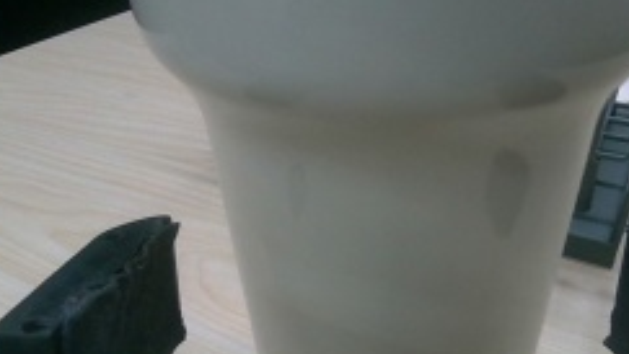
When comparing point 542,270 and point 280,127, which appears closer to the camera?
point 280,127

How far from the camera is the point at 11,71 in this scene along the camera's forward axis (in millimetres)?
513

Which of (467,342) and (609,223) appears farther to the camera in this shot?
(609,223)

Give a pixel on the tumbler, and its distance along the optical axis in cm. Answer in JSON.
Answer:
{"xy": [405, 218], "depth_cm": 8.9}

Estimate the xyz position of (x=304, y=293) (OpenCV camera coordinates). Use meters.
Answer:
(-0.002, 0.022, 0.106)

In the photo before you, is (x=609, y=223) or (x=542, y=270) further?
(x=609, y=223)

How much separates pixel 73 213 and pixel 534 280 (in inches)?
10.68

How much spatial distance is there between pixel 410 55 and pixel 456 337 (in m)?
0.06

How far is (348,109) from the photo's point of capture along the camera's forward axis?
0.249 ft

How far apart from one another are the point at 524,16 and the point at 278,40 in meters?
0.03

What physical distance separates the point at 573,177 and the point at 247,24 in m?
0.06

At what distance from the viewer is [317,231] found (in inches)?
3.74

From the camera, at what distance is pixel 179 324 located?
0.09m

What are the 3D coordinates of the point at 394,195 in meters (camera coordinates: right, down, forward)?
(0.012, 0.003, 0.087)

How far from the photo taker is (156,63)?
1.670ft

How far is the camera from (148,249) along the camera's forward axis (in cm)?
8.3

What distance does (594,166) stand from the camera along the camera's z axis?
0.26 metres

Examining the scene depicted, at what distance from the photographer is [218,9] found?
75 mm
